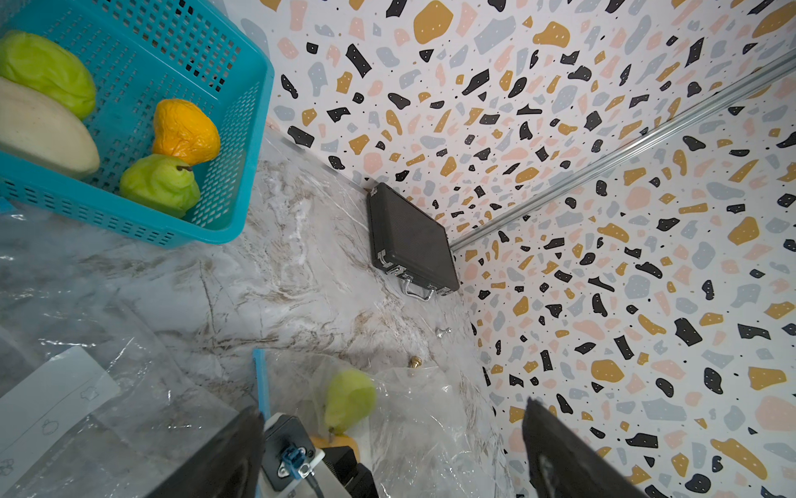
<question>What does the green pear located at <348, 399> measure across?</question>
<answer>~0.068 m</answer>
